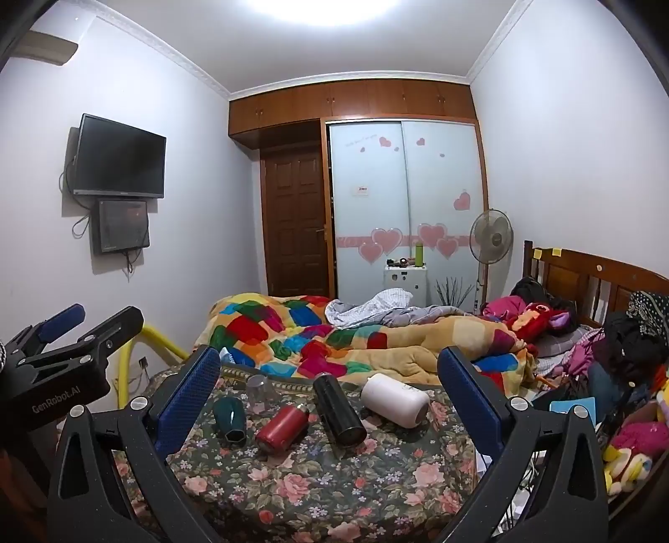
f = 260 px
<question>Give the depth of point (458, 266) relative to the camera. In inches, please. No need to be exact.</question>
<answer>Point (458, 266) sits about 84in away.</answer>
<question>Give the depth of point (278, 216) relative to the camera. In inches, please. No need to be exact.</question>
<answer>Point (278, 216) sits about 116in away.</answer>
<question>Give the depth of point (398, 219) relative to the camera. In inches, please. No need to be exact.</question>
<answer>Point (398, 219) sits about 86in away.</answer>
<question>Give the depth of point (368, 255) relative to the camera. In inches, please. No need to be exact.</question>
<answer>Point (368, 255) sits about 90in away.</answer>
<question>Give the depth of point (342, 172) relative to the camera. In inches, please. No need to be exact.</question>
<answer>Point (342, 172) sits about 86in away.</answer>
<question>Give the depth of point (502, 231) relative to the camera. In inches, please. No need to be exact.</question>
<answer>Point (502, 231) sits about 61in away.</answer>
